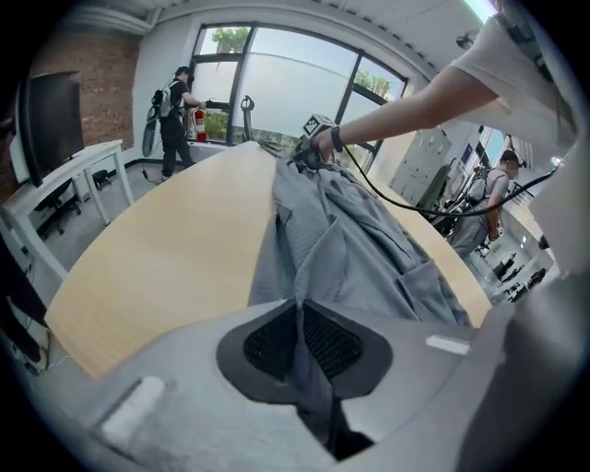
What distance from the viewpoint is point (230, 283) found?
122 millimetres

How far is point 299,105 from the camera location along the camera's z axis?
67.52 inches

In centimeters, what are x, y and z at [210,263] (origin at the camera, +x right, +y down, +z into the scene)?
(-9.1, 3.3, 13.1)

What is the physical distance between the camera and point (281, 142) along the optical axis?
2118 mm

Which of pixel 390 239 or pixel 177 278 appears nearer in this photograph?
pixel 177 278

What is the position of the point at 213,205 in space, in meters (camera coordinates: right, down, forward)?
(-0.135, -0.044, 0.202)

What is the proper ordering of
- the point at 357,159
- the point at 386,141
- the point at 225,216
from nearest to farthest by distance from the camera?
the point at 225,216 → the point at 386,141 → the point at 357,159

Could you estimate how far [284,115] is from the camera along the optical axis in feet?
5.968

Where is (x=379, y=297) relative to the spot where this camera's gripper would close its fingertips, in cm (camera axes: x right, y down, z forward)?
(8.8, 2.2, 2.9)

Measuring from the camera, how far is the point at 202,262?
0.128 metres

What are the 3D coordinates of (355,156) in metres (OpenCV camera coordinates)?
(1.079, -1.405, 2.265)

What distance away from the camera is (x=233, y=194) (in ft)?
0.782

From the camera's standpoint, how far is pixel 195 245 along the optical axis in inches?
5.53

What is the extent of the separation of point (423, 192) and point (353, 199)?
257.0cm

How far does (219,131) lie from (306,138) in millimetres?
2468

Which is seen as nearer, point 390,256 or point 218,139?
point 390,256

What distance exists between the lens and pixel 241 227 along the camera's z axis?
0.182 metres

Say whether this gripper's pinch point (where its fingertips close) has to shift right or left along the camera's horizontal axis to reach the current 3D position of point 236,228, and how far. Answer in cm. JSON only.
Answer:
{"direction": "left", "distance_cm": 8.9}

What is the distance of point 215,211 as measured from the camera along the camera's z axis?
0.631ft

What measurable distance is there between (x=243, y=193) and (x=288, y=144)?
2.375 m

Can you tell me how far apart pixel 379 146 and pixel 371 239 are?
2693 mm

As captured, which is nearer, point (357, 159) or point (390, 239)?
point (390, 239)

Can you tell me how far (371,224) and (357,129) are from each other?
24.0cm

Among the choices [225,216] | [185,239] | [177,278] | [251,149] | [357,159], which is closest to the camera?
[177,278]

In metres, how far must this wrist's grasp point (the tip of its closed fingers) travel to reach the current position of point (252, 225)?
0.125

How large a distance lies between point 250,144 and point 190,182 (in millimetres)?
558
